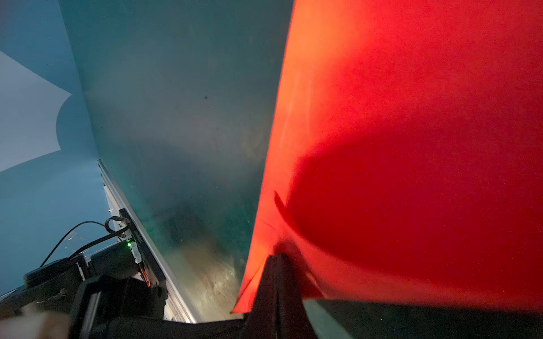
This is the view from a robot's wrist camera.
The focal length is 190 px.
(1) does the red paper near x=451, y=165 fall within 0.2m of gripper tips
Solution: Yes
